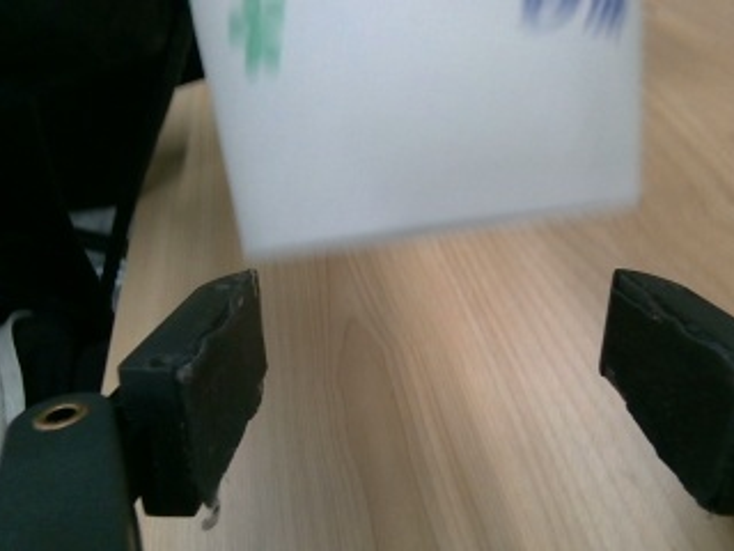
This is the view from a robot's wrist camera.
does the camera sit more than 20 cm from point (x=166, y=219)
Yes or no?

yes

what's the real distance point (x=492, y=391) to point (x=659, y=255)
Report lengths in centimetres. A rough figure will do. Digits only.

10

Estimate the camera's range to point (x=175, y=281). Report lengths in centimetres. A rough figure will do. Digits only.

29

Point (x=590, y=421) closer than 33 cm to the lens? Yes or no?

yes

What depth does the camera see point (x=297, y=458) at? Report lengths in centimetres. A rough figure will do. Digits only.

20

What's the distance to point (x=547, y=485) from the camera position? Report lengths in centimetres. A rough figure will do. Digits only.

17

